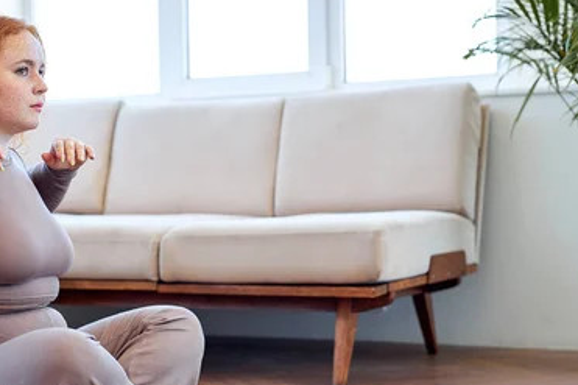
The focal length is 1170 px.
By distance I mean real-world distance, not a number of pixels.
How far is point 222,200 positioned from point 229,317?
0.55 m

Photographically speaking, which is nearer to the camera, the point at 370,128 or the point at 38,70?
the point at 38,70

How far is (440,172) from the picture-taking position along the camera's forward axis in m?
3.99

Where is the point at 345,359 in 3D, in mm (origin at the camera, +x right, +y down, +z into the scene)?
(160, 475, 3323)

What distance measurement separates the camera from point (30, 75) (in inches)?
90.2

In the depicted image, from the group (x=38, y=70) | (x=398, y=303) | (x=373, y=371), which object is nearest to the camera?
(x=38, y=70)

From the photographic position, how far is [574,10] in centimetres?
352

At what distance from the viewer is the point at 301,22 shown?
15.3 feet

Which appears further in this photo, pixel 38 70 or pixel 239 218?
pixel 239 218

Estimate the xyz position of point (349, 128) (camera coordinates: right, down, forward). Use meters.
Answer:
(0.21, -0.23, 4.15)

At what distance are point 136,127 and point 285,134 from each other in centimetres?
62

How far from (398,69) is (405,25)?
168mm

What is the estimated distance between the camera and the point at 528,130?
416 centimetres

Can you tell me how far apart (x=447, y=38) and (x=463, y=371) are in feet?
4.57

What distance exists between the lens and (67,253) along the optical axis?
231 cm

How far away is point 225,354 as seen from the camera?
4099 millimetres

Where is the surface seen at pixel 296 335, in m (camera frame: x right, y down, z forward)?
(0.03, 0.55, 4.47)

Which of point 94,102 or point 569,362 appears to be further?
point 94,102

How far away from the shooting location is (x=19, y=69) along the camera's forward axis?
2280mm

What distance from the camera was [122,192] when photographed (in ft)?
14.4

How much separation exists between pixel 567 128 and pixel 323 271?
1251 mm

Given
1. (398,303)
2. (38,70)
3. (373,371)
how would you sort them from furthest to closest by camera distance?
(398,303) > (373,371) > (38,70)

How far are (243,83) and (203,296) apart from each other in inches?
55.7
